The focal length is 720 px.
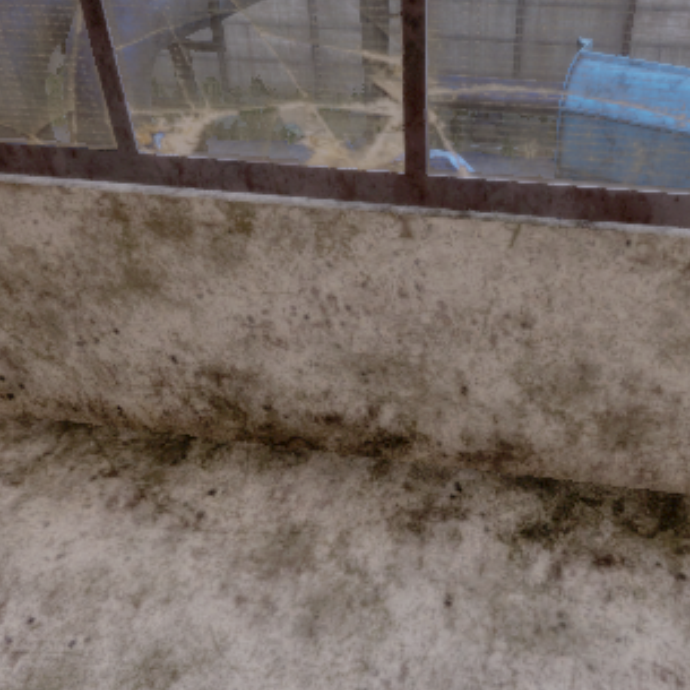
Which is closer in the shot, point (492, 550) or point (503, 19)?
point (492, 550)

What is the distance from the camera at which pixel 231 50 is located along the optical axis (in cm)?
2246

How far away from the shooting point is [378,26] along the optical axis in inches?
633

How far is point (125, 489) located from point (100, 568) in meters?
0.29

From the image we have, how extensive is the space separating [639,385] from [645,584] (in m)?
0.52

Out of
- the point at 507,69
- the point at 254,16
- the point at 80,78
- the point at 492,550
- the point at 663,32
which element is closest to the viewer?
the point at 492,550

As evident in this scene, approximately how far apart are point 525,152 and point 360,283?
17.1m

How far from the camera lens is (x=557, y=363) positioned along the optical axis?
6.07 feet

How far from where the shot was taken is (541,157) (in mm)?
17641

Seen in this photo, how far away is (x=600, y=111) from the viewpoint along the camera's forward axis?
13812mm

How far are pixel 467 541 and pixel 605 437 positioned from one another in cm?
49

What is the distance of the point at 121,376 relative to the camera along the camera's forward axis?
7.56 ft

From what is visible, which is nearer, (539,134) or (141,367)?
(141,367)

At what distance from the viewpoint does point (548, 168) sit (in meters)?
17.0

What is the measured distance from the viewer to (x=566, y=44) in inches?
766

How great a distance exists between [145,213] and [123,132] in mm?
198

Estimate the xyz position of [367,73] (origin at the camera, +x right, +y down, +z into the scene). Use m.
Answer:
(0.63, -5.85, 16.18)

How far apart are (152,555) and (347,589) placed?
531 millimetres

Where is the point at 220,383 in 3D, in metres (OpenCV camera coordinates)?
(-0.35, 0.12, 2.21)

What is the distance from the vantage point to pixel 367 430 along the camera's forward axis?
7.09 feet

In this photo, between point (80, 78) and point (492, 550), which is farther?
point (80, 78)

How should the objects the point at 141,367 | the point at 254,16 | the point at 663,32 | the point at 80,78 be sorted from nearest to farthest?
1. the point at 141,367
2. the point at 80,78
3. the point at 663,32
4. the point at 254,16

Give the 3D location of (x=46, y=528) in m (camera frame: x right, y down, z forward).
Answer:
(-0.79, 0.51, 2.09)
